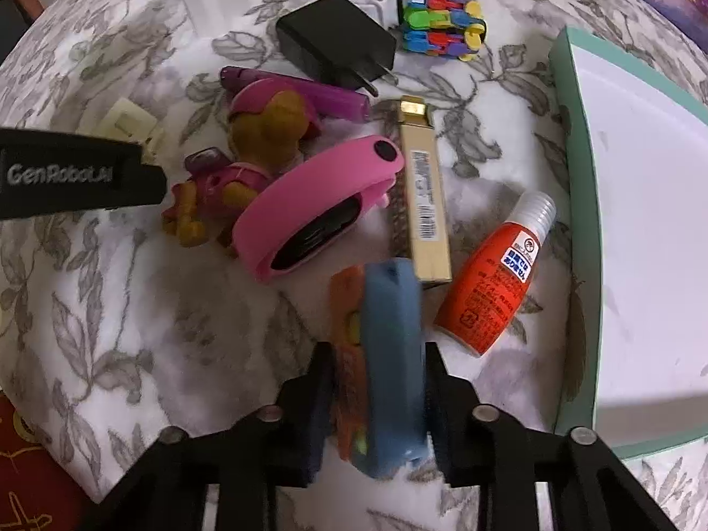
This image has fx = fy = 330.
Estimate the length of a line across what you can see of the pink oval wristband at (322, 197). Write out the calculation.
True size ~ 6.1 cm
Opposite edges: (239, 257), (395, 145)
Size in pixels = sqrt((395 - 239)**2 + (257 - 145)**2) = 192 px
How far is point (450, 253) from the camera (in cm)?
13.5
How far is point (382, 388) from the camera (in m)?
0.090
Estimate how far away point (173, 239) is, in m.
0.133
